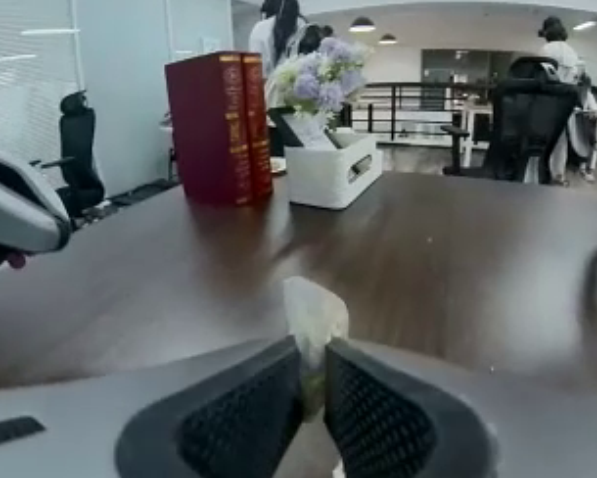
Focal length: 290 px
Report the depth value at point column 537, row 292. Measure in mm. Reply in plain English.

260 millimetres, roughly.

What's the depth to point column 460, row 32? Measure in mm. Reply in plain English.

Roughly 3449 millimetres from the viewpoint.

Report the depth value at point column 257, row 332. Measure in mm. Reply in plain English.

Its depth is about 269 millimetres.

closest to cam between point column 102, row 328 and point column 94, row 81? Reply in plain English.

Point column 102, row 328, it seems.

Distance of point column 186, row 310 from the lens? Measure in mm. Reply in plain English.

I'd estimate 301 millimetres.

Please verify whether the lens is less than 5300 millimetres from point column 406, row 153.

yep

